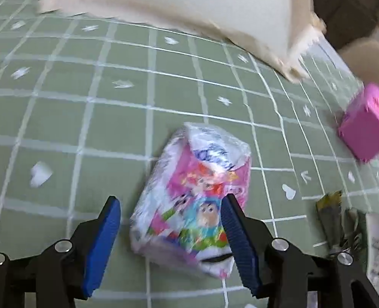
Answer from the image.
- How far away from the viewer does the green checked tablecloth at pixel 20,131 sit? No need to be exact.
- approximately 6 inches
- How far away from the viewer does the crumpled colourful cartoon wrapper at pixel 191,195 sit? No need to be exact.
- approximately 6 inches
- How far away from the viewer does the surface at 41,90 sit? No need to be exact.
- approximately 6 inches
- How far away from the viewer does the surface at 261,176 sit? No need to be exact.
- approximately 8 inches
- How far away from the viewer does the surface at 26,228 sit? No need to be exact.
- approximately 4 inches
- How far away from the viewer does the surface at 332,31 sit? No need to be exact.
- approximately 48 inches
